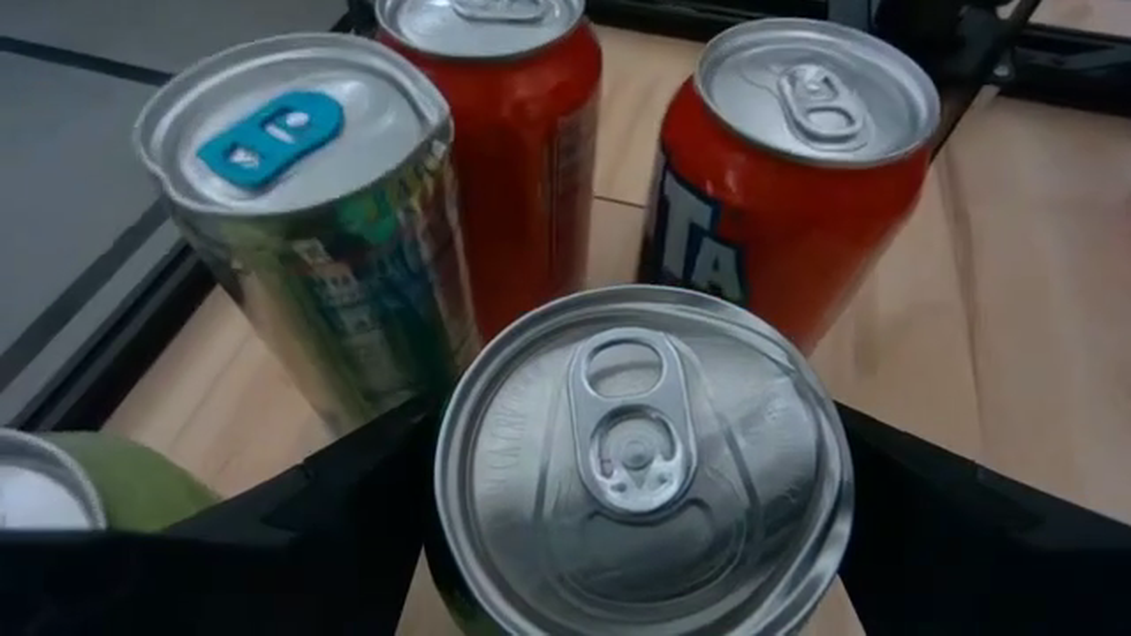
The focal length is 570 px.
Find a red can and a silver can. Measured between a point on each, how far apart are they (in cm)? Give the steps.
Red can: pixel (803, 115), depth ≈ 12.1 cm
Silver can: pixel (645, 467), depth ≈ 6.6 cm
Difference across the image ≈ 7.3 cm
Depth difference = 12.1 − 6.6 = 5.5 cm
Straight-line distance = √(difference across the image² + depth difference²) = √(7.3² + 5.5²) = 9.1 cm
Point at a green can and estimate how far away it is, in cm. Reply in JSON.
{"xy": [83, 479], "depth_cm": 7.7}
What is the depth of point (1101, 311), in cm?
30.4
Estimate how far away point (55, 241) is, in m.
1.309
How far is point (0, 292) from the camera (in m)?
1.223
